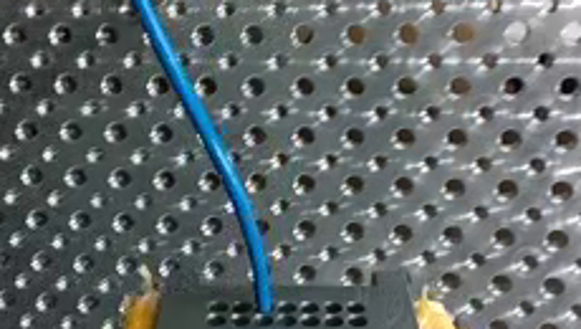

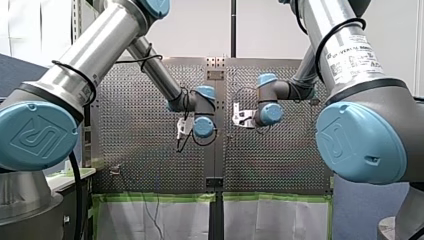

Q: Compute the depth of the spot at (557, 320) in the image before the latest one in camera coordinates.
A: 0.310 m
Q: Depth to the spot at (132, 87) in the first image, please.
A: 0.315 m
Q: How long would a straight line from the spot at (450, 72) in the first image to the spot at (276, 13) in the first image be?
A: 0.071 m
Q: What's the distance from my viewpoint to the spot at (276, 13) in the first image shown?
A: 0.301 m
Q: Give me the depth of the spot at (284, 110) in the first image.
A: 0.312 m
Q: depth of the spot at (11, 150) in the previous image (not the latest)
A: 0.333 m
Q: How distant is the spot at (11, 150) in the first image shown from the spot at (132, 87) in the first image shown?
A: 0.065 m
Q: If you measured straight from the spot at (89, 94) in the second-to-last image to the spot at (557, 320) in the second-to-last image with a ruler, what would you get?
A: 0.214 m
